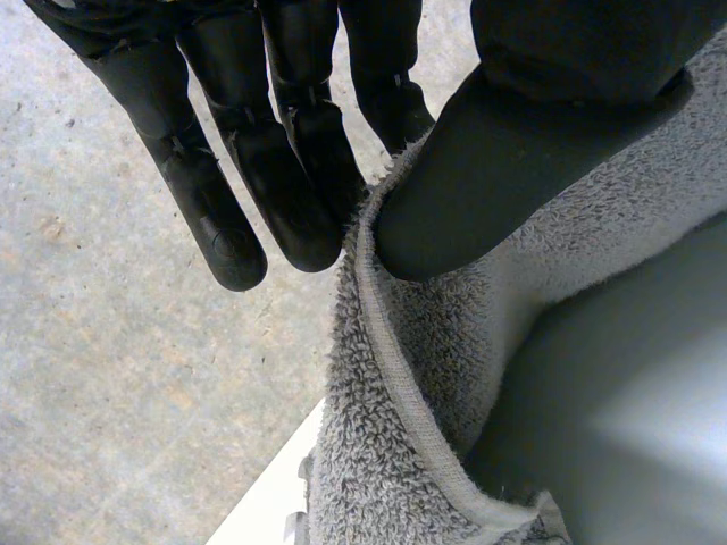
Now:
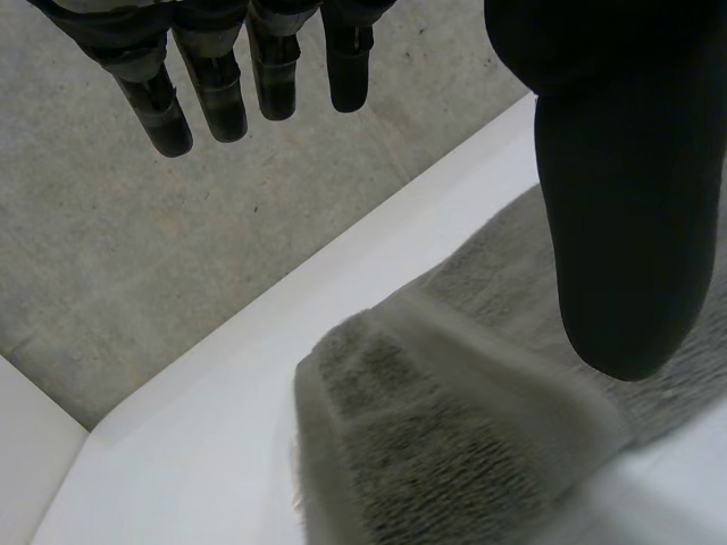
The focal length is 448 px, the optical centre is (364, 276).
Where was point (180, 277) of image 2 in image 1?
[202, 447]
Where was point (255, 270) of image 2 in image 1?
[274, 420]
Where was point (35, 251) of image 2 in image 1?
[57, 458]
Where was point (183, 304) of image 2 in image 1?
[210, 474]
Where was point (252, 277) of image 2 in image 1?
[274, 428]
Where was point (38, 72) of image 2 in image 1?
[39, 289]
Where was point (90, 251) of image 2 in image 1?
[110, 444]
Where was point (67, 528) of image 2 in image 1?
out of view
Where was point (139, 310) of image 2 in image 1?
[167, 491]
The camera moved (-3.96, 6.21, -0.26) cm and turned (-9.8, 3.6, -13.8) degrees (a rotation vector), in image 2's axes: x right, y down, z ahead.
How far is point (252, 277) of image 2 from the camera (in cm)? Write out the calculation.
In image 1: (274, 428)
Lens distortion: small
With the camera's turn undone = (274, 428) rotated by (9.8, -3.6, 13.8) degrees = (224, 321)
Disparity in y = 321 - 277 = 44 px
Pixels from centre = 321 - 276 = 45 px
Depth = (focal length · move down - pixels from centre · move ahead) / disparity = (448 · 6.21 - 45 · (-0.26)) / 44 = (2782.08 - (-11.7)) / 44 = 2793.78 / 44 = 63.5 cm
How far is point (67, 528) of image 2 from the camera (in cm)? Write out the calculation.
In image 1: out of view, so can't triangulate
Depth by eye ≈ 38.4 cm
